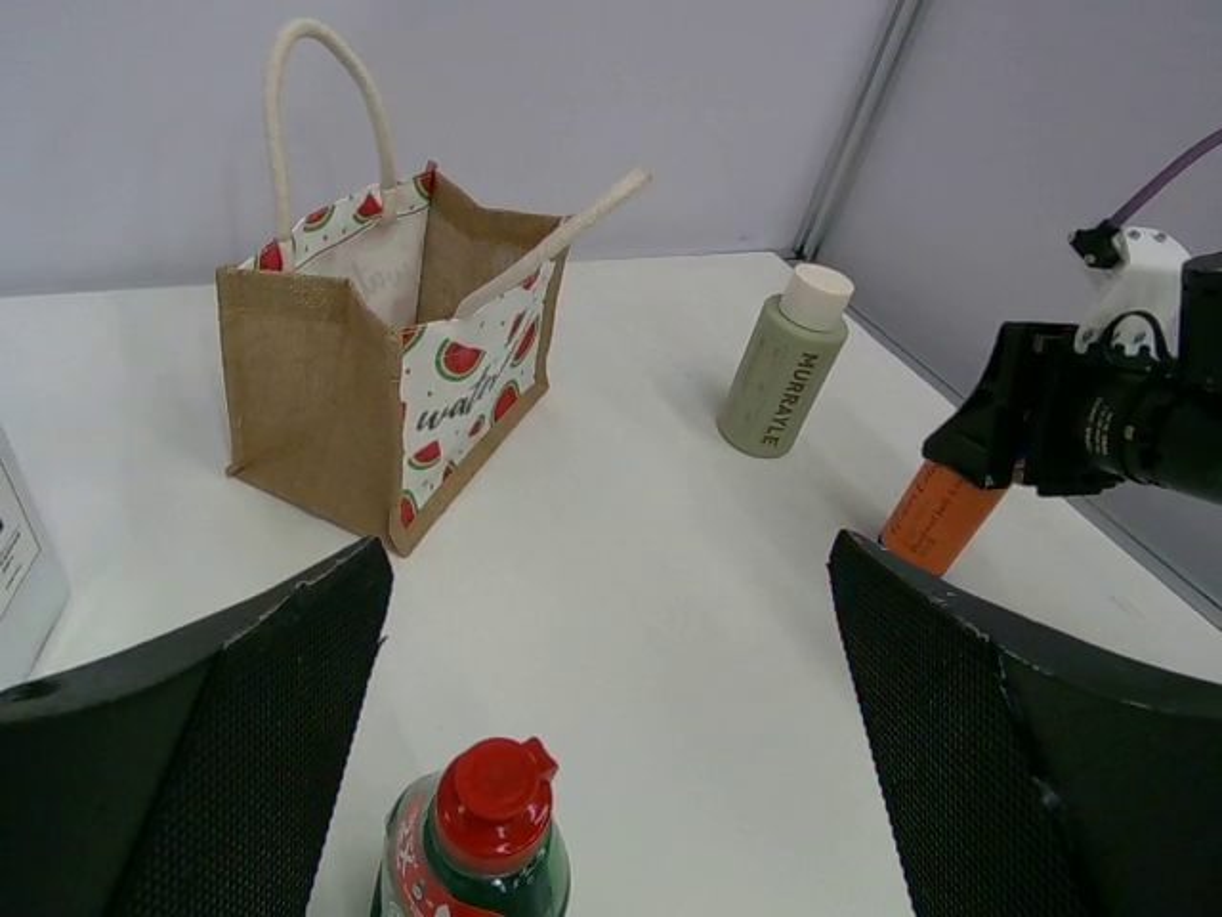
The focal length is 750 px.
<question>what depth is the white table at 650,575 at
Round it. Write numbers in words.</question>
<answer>Fifty-one centimetres.</answer>
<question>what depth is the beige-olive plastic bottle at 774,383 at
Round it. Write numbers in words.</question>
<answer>Fifty-eight centimetres.</answer>
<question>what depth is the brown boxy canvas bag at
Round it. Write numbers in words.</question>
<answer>Forty-three centimetres.</answer>
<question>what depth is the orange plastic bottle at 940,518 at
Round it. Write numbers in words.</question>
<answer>Fifty-three centimetres.</answer>
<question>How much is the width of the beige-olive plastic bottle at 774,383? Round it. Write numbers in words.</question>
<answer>Six centimetres.</answer>
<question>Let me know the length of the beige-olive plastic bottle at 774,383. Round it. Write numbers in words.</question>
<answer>Sixteen centimetres.</answer>
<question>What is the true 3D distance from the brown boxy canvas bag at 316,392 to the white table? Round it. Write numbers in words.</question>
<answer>Twenty-four centimetres.</answer>
